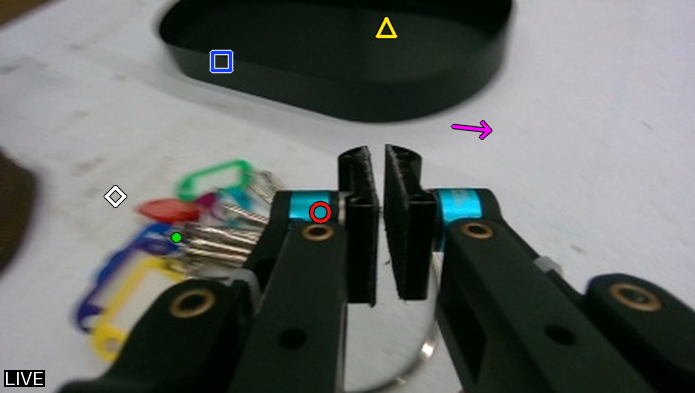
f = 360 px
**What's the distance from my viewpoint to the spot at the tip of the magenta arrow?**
19.7 cm

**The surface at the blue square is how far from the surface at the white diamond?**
11.4 cm

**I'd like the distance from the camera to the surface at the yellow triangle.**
28.8 cm

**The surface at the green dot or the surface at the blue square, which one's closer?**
The surface at the green dot

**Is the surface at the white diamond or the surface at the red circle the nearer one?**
The surface at the red circle

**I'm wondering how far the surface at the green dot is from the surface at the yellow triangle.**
22.8 cm

